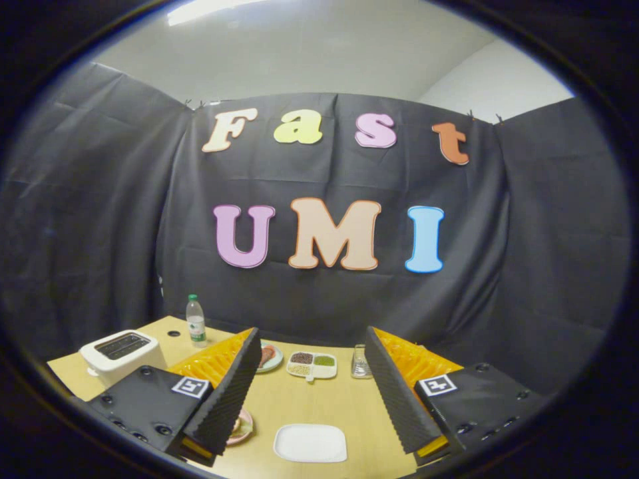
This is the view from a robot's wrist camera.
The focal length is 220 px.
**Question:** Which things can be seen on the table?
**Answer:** The table holds a bottle, a white toaster-like box, a divided dish of food, a white rectangular plate, round plates with food and a small container.

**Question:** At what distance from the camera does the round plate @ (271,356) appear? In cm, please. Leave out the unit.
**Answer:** 62.2

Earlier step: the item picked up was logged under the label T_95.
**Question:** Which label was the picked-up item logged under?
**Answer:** The picked-up item was logged under the label T_95.

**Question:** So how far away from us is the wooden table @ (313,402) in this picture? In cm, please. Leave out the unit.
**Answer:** 40.8

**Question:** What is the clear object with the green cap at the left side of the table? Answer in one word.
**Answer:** Bottle

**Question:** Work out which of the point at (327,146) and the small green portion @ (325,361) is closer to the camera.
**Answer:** small green portion @ (325,361)

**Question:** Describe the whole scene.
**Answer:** A two-fingered gripper with black and yellow jaws is held open over a light wooden table set with dishes, food and a few other items. Black cloth hangs behind the table, with large colourful letters attached to it. A pale ceiling shows above the cloth.

